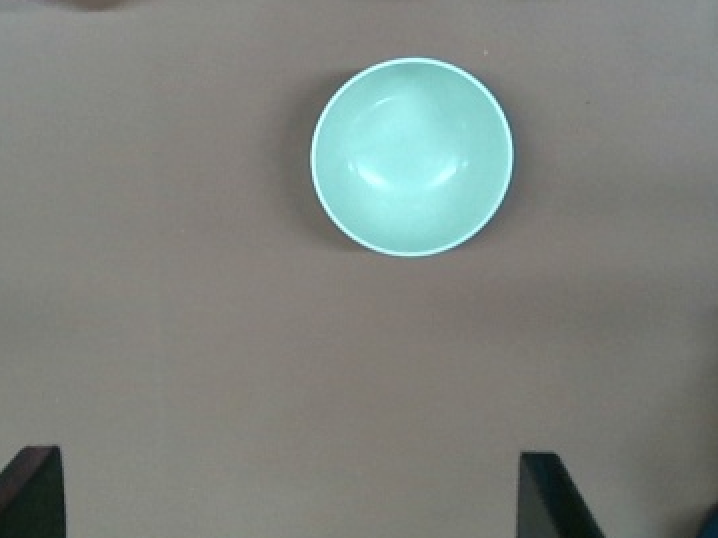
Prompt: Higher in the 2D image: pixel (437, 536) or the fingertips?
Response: the fingertips

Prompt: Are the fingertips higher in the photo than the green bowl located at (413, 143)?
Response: no

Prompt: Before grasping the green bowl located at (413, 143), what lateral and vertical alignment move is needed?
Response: 61 millimetres right, 45 millimetres up

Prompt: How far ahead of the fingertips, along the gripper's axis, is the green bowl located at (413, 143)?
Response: 410 millimetres

